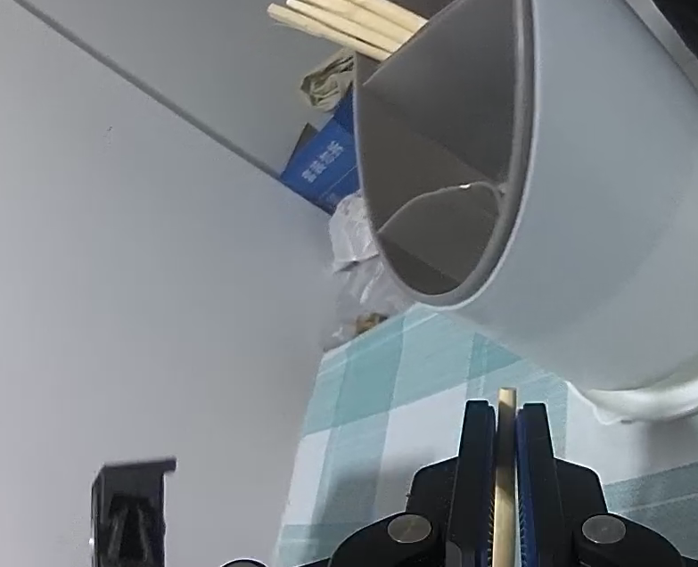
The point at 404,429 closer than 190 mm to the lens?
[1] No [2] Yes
1
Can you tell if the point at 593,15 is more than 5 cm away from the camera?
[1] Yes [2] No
1
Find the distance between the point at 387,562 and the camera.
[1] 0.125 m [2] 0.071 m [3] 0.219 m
2
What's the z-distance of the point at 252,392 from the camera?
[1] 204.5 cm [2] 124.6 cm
2
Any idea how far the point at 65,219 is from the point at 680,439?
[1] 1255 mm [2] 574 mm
1
